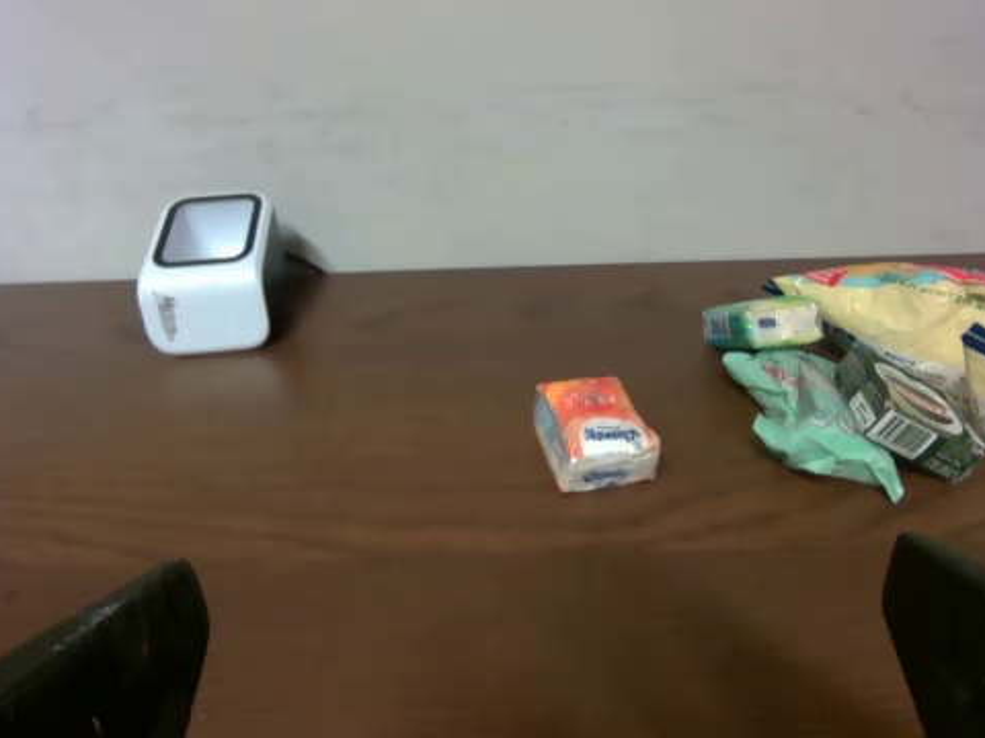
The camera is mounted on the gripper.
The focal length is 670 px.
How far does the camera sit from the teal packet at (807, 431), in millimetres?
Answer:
roughly 364 millimetres
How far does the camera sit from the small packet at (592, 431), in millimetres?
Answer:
roughly 356 millimetres
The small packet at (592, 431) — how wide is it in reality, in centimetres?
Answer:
roughly 6.1 centimetres
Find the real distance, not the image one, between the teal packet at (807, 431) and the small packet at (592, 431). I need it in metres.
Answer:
roughly 0.119 metres
